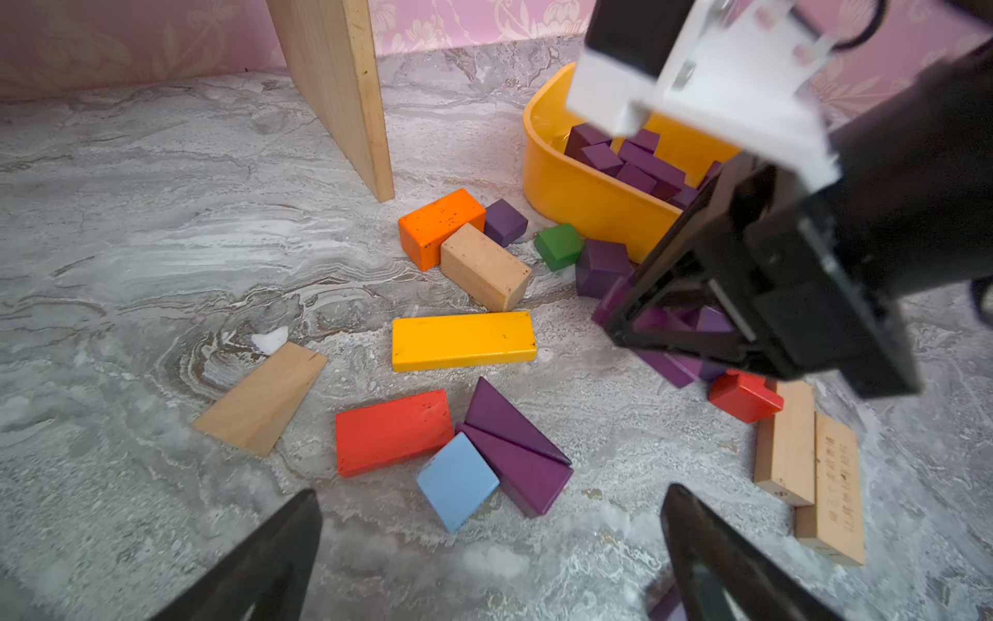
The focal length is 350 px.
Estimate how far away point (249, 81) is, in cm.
35.9
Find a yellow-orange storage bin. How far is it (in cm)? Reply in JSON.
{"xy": [581, 200], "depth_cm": 26.3}
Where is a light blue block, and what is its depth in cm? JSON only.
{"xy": [456, 481], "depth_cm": 16.5}
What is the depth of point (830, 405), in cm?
24.4
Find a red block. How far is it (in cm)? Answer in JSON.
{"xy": [393, 430], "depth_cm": 18.8}
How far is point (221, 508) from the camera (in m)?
0.174
